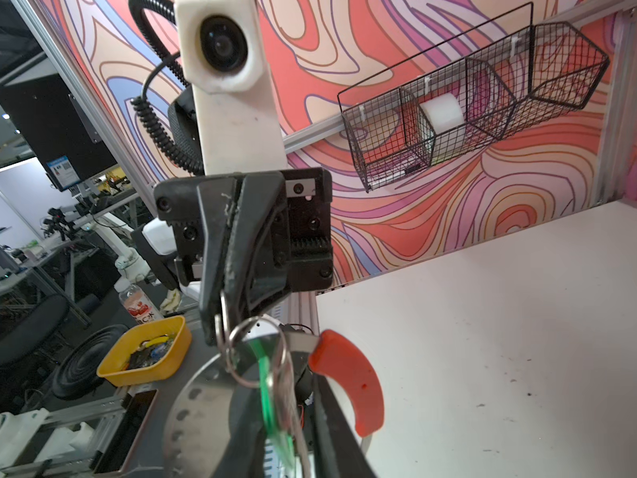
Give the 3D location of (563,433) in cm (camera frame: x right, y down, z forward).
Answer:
(31.4, 23.6, 39.3)

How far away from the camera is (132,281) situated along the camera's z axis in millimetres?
1092

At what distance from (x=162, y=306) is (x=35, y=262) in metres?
2.759

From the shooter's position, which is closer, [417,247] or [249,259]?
[249,259]

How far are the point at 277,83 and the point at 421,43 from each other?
28.9 cm

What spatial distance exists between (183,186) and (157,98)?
0.553 m

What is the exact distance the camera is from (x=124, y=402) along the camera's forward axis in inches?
24.22

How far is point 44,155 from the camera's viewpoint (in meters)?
0.572

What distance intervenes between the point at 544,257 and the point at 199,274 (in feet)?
2.332

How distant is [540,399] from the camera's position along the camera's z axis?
1.401ft

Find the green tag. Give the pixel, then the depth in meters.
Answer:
[268,401], 0.075 meters

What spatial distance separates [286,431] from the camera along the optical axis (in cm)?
7.6

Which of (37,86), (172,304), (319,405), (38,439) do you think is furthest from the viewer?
(172,304)

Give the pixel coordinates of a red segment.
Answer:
(350, 385)

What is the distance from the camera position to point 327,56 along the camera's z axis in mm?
543

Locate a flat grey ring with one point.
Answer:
(192, 410)

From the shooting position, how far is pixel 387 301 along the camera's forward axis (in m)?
0.653

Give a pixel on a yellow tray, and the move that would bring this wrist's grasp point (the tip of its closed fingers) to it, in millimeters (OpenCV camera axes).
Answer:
(144,351), offset (-494, 258, 630)

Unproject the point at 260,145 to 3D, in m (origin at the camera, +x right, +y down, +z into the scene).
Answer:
(-0.034, -0.050, 0.151)

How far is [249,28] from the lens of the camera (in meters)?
0.105

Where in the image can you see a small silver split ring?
(223, 316)
